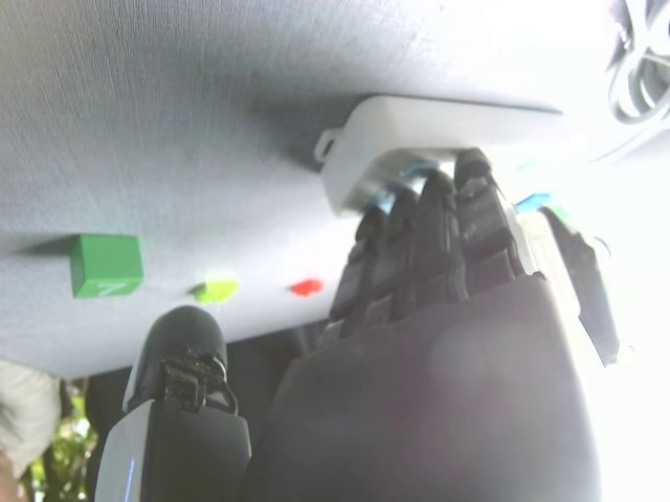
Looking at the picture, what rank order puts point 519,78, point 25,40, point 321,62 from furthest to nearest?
point 519,78 > point 321,62 > point 25,40

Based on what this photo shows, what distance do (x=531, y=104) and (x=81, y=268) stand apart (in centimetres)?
31.7

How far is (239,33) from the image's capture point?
5.16 inches

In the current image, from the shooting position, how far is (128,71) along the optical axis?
0.428 feet

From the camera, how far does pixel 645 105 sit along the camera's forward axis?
0.221m

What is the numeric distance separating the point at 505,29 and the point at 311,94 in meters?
0.100

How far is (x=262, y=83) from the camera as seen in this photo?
0.157 m

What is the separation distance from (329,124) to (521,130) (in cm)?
12.3

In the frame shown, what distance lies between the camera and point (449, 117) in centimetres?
19.7

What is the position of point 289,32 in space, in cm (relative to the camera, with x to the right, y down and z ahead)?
(-2.8, -9.4, 13.7)

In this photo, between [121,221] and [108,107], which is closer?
[108,107]

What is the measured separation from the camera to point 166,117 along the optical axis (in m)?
0.157

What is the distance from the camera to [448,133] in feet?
0.627

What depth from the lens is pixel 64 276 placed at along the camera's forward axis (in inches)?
10.41

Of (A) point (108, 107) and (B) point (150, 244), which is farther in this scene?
(B) point (150, 244)

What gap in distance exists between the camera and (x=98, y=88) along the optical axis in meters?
0.132

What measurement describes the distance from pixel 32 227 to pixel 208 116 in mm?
131

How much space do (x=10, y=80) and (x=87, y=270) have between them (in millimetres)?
128

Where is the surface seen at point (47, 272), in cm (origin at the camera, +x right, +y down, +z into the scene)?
(-22.9, 0.4, 24.9)

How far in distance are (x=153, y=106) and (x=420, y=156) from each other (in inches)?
5.03

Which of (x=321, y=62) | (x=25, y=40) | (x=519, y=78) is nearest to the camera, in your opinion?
(x=25, y=40)

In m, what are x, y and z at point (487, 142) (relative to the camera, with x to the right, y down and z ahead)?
(0.076, -0.073, 0.202)
